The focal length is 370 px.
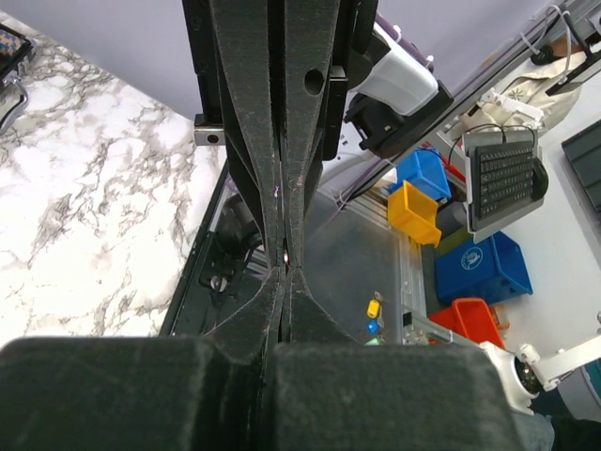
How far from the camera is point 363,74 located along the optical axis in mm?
279

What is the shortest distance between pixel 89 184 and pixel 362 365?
2.240 feet

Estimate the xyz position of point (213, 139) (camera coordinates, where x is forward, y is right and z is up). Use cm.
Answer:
(20.4, -5.0, 5.0)

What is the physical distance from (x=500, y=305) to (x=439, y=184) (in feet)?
5.331

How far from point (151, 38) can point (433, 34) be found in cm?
53.4

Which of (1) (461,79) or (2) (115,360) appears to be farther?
(1) (461,79)

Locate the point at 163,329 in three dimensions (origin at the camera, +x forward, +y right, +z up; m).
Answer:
(0.563, -0.214, -0.153)

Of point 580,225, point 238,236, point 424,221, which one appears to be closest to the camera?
point 238,236

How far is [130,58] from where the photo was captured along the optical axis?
29.69 inches

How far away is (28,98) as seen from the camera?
61.6 cm

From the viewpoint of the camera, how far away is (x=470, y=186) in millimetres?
618

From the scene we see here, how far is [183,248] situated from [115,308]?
153mm

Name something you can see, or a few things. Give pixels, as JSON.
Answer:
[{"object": "keyring", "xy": [285, 256]}]

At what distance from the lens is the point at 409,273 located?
989mm

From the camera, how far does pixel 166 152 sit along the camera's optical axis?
2.387 ft

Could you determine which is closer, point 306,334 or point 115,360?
point 115,360

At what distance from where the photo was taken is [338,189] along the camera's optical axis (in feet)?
3.096

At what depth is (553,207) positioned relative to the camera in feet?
7.576
